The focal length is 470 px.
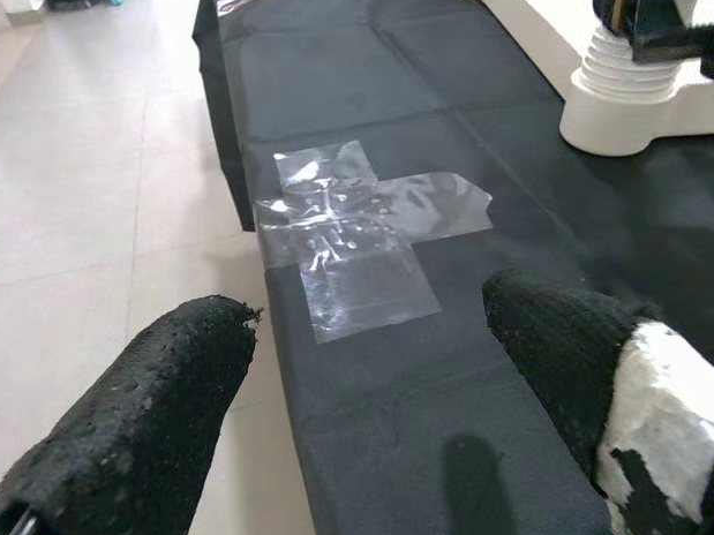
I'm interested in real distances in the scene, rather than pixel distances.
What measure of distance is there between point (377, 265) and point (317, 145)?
0.11 meters

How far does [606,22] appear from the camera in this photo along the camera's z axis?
23.4cm

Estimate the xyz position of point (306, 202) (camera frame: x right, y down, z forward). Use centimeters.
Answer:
(-2.7, -3.5, 25.3)

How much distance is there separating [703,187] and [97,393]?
29.9 centimetres

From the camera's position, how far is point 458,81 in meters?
0.34

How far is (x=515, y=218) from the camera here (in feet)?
0.77

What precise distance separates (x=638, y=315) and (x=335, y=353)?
12.9cm

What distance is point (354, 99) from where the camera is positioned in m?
0.33

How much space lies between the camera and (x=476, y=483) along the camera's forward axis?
0.484 ft

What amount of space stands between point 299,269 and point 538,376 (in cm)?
14.8

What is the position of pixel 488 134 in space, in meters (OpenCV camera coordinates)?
(0.081, -0.082, 0.289)

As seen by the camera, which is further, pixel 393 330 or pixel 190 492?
pixel 393 330

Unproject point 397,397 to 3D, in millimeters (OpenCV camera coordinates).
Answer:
(14, 46, 167)

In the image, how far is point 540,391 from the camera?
0.09m

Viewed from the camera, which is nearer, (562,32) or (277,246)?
(277,246)

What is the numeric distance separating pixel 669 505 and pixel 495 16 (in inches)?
18.64

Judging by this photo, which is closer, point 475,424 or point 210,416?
point 210,416

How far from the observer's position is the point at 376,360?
0.587 ft

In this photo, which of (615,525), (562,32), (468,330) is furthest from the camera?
(562,32)

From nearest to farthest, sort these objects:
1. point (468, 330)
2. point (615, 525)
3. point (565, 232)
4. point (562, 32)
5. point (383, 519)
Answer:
point (615, 525) → point (383, 519) → point (468, 330) → point (565, 232) → point (562, 32)

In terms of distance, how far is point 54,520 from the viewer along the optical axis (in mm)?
52

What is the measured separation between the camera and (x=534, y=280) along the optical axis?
0.09m

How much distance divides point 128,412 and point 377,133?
0.26m
